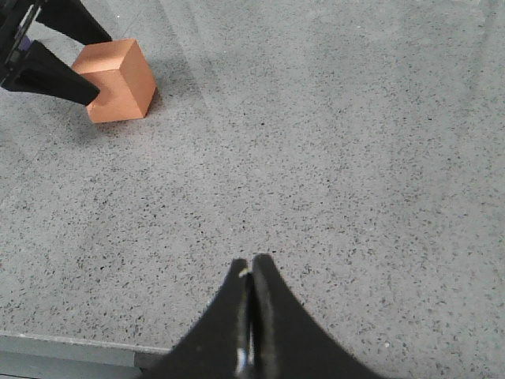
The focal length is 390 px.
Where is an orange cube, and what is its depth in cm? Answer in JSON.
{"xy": [116, 66], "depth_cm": 37.8}
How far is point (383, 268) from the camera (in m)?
0.254
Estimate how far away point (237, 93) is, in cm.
41.9
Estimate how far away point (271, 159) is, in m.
0.342
